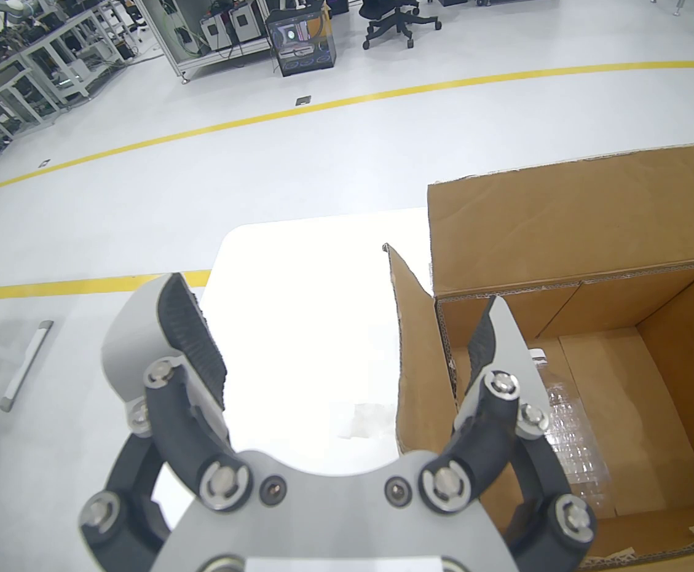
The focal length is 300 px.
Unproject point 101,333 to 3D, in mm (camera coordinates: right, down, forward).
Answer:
(-1208, 233, 1361)

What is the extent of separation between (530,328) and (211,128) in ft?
8.563

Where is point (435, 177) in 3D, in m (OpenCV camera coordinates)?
(0.458, -0.560, 1.522)

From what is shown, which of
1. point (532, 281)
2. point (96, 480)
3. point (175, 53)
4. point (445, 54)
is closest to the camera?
point (532, 281)

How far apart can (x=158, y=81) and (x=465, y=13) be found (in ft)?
10.849

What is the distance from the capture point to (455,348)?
1.427 feet

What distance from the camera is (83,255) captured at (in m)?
1.699

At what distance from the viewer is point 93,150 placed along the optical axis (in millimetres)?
2474

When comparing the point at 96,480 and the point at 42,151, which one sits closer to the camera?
the point at 96,480

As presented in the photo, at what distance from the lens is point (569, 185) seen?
10.02 inches

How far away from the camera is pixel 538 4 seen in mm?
2516

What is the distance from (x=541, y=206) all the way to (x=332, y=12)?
13.759 feet

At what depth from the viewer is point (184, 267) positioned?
149.6cm

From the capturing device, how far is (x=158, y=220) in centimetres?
173.9

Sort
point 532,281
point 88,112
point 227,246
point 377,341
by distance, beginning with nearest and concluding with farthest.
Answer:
point 532,281, point 377,341, point 227,246, point 88,112

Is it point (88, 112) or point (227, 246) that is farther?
point (88, 112)

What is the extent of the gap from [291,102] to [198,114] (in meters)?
0.882

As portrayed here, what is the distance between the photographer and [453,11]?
2.671 metres

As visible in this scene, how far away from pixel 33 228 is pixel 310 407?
2.846m

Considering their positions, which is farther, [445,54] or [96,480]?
[445,54]

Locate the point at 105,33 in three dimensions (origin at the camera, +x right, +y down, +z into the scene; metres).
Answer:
(-3.291, -3.451, 3.526)

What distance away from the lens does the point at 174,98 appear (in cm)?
271.2

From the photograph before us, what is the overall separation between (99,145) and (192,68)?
1350mm
